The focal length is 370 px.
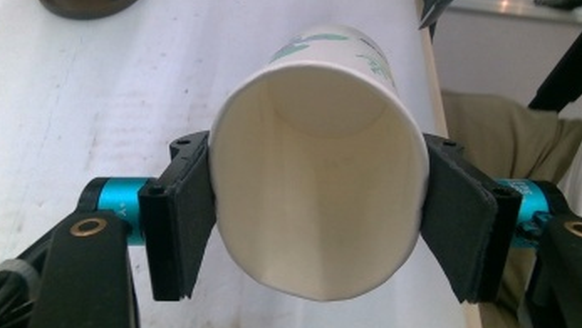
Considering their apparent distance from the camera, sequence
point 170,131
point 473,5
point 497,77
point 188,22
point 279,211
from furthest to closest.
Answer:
point 473,5 → point 497,77 → point 188,22 → point 170,131 → point 279,211

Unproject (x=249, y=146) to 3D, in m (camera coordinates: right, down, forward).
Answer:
(-0.014, -0.006, 0.123)

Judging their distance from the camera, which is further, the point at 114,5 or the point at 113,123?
the point at 114,5

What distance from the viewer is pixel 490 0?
1.094 meters

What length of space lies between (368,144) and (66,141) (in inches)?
9.22

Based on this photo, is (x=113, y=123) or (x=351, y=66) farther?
(x=113, y=123)

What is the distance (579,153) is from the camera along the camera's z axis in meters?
0.326

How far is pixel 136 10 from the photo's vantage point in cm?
32.6

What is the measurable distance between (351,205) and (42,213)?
8.94 inches

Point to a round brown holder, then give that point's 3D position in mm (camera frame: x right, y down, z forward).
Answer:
[91,4], at (-178, -143, 313)

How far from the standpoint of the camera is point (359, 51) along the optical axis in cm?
10.2

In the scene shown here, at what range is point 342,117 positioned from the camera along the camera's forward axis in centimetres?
16.2

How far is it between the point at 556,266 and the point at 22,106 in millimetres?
344

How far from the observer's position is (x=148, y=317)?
0.223 m

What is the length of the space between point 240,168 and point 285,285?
37 mm

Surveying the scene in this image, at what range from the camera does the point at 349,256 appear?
11.0 cm

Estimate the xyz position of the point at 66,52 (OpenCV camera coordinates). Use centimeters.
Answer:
(-19.4, -9.6, 30.4)

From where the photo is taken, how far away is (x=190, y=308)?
22.6cm
